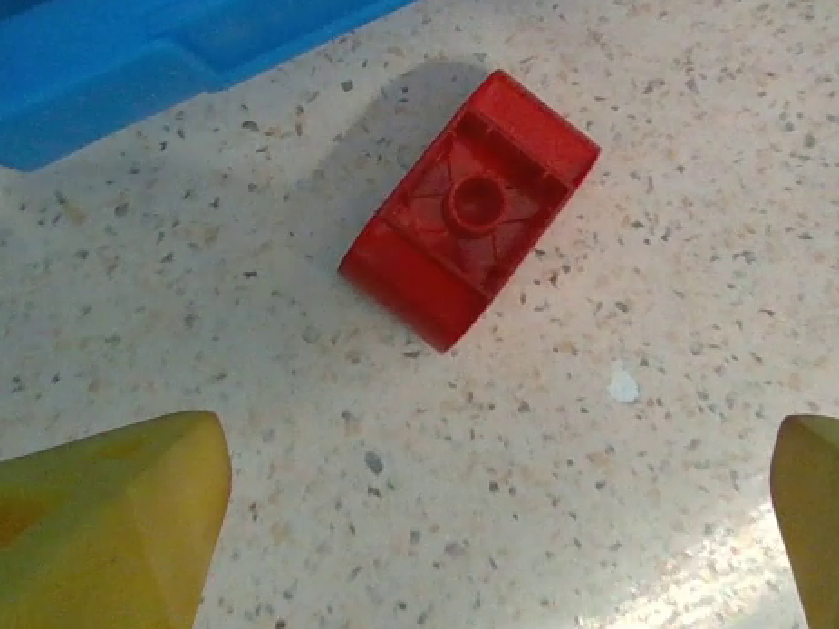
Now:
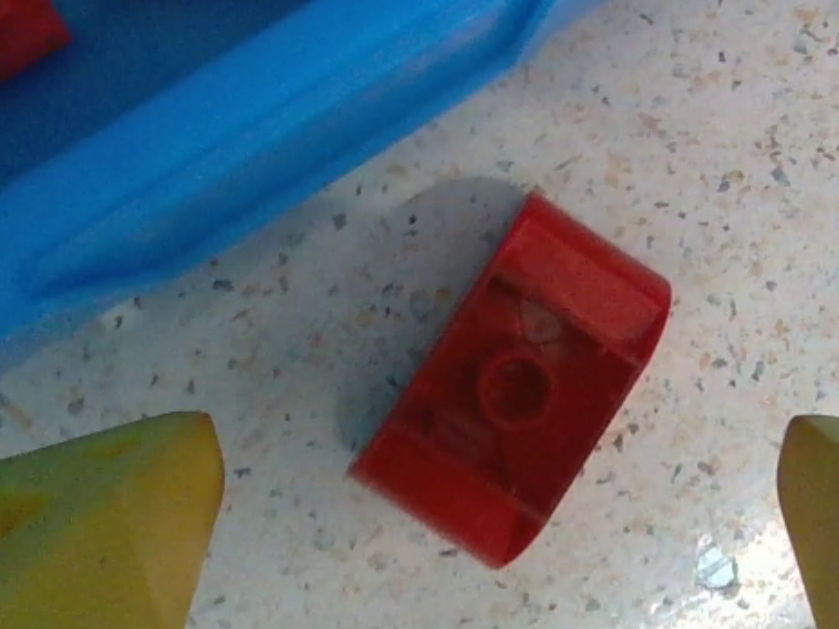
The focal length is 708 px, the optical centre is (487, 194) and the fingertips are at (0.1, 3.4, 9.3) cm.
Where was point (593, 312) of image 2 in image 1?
[539, 148]
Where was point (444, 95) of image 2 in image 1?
out of view
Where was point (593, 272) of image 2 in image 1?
[541, 122]
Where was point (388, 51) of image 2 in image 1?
out of view
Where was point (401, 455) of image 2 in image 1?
[379, 242]
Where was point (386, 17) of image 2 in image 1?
out of view
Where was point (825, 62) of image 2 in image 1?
[731, 6]
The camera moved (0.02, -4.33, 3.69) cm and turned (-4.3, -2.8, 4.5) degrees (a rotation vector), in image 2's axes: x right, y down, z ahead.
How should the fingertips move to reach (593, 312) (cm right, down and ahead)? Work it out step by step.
Same point in image 1: (539, 148)
Lens distortion: small
Corrected for the turn = (539, 148) rotated by (4.3, 2.8, -4.5) degrees = (569, 89)
Shift in y = 89 − 312 = -223 px
Pixels from centre = 89 − 194 = -105 px
Depth = (focal length × move down − pixels from centre × move ahead) ÷ shift = (708 × (-4.33) − (-105) × 3.69) ÷ (-223) = (-3065.64 − (-387.45)) ÷ (-223) = -2678.19 ÷ (-223) = 12.0 cm
Right of the camera = (x − centre x) × depth ÷ focal length = (593 − 487) × 12.0 ÷ 708 = 1.8 cm
Down from the camera = (y − centre y) × depth ÷ focal length = (312 − 194) × 12.0 ÷ 708 = 2.0 cm
Offset = (right, down, depth) − fingertips = (1.8, 2.0, 12.0) − (0.1, 3.4, 9.3) = (1.7, -1.4, 2.7) cm
Between the fingers? no
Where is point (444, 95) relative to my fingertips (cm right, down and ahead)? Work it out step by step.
Same point in image 1: out of view, so can't triangulate
Depth by eye ≈ 11.3 cm
Right of the camera = (x − centre x) × depth ÷ focal length = (444 − 487) × 11.3 ÷ 708 = -0.7 cm
Down from the camera = (y − centre y) × depth ÷ focal length = (95 − 194) × 11.3 ÷ 708 = -1.6 cm
Offset = (right, down, depth) − fingertips = (-0.7, -1.6, 11.3) − (0.1, 3.4, 9.3) = (-0.8, -5.0, 2.0) cm
Between the fingers? no
